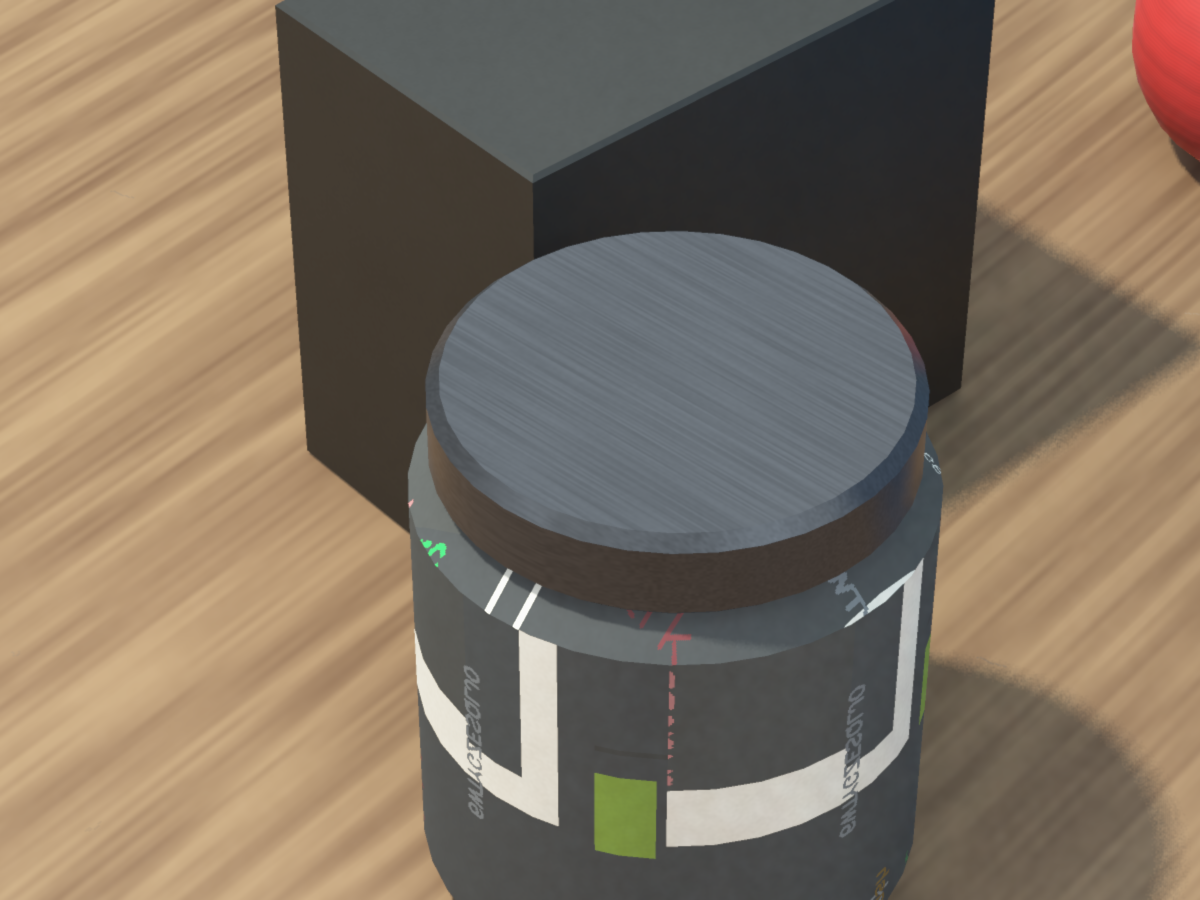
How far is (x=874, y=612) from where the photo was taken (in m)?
0.487

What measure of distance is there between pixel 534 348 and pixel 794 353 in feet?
0.124

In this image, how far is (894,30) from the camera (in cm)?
57.1

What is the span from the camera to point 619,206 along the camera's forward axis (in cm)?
54.5

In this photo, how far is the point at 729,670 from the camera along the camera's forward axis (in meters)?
0.479

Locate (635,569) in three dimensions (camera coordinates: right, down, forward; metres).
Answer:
(0.005, 0.016, 0.471)

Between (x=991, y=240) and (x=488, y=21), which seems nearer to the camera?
(x=488, y=21)

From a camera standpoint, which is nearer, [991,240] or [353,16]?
[353,16]

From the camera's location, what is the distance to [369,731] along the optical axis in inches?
22.59

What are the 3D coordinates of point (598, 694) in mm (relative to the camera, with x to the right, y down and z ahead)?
(0, 34, 484)

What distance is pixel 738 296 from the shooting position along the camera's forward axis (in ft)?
1.669

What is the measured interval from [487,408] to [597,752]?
2.03 inches

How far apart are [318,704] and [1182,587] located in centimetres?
15.2

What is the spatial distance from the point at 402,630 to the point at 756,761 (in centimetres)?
11.6

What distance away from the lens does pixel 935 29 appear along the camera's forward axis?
57.8 centimetres

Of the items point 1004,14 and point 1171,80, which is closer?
point 1171,80

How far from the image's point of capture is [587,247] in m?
0.518

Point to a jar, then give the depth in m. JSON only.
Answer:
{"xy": [673, 579], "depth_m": 0.471}
